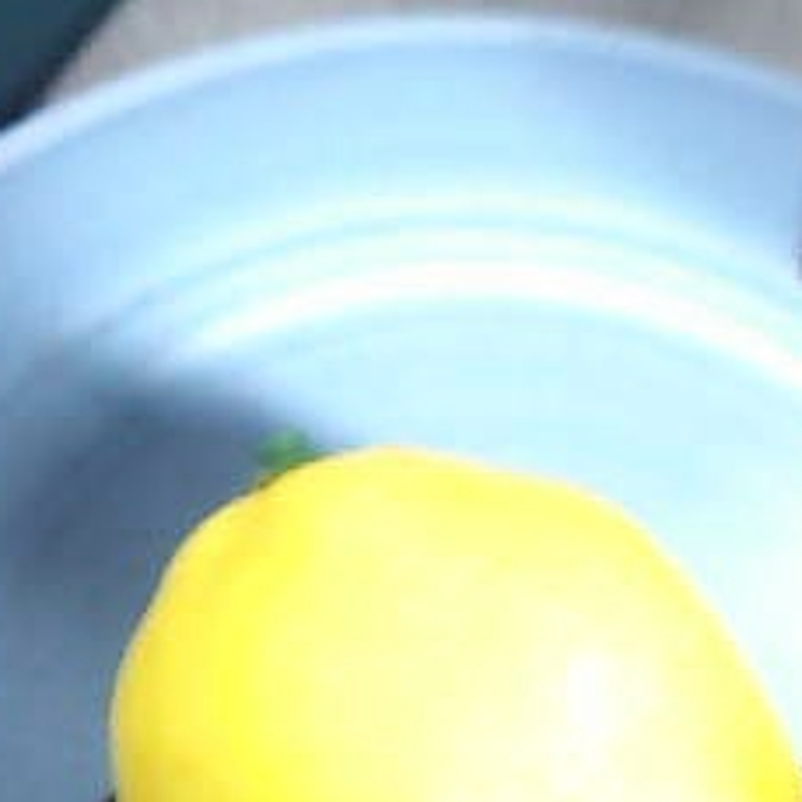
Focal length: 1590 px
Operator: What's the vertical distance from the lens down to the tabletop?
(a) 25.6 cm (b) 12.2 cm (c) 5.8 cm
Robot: a
